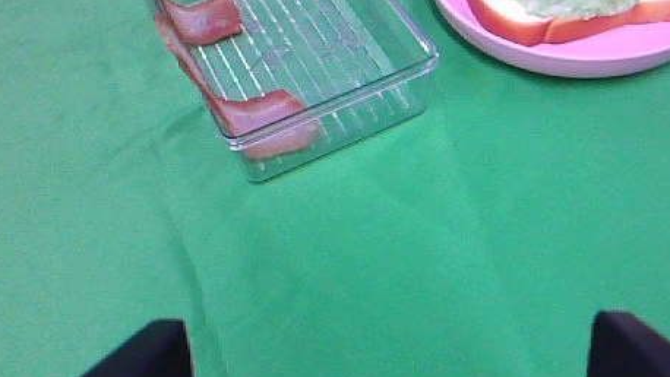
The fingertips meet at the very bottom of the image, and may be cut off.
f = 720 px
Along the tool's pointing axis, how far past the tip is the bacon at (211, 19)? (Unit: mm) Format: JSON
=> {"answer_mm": 411}
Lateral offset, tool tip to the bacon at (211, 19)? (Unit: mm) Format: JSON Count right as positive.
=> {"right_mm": -116}
